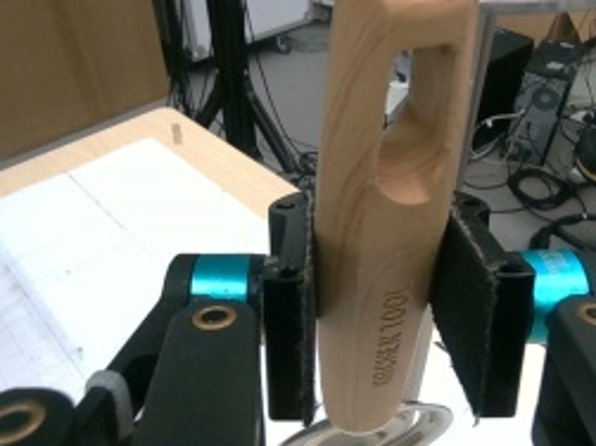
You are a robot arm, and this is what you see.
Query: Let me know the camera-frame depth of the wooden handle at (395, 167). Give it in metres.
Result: 0.088 m
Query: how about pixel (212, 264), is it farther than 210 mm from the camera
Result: No
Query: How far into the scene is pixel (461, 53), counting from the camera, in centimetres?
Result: 7.3 cm
